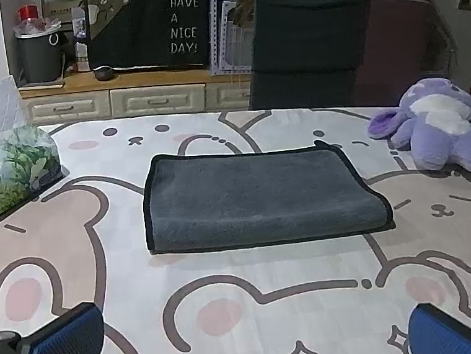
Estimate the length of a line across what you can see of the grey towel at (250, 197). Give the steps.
True span: about 30.3 cm
Endpoints: (143, 207), (371, 187)
Apparent span = sqrt((371 - 143)^2 + (207 - 187)^2) = 229 px
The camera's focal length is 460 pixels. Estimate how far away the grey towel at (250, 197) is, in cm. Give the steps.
Depth = focal length * true span / apparent span = 460 * 30.3 / 229 = 60.9 cm
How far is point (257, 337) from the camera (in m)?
0.433
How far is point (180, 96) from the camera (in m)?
2.279
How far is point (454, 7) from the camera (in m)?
2.256
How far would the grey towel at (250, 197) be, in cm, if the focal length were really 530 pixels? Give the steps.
Depth = focal length * true span / apparent span = 530 * 30.3 / 229 = 70.1 cm
